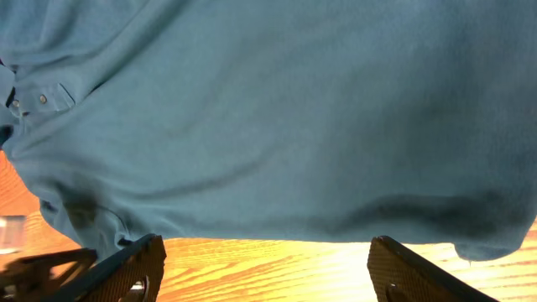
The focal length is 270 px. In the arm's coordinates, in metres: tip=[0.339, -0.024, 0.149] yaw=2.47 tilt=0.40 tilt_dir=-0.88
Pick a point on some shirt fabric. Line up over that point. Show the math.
Shirt fabric: pixel (317, 121)
Going straight down, the gripper lands at: (338, 133)
Error right in the image ≈ -0.019 m
Error up in the image ≈ 0.009 m
Image right, in the arm's axes = (cos(yaw), sin(yaw)) = (cos(2.47), sin(2.47)) = (-0.783, 0.622)
Image up, in the arm's axes = (-sin(yaw), cos(yaw)) = (-0.622, -0.783)
Move = error right × image right + error up × image up = -0.019 × (-0.783, 0.622) + 0.009 × (-0.622, -0.783) = (0.009, -0.019) m
Goal = tip + move = (0.339, -0.024) + (0.009, -0.019) = (0.348, -0.043) m
Length of the move = √(0.009² + (-0.019)²) = 0.021 m
Already lined up (within 0.02 m)? 0.021 ≥ 0.02, so no
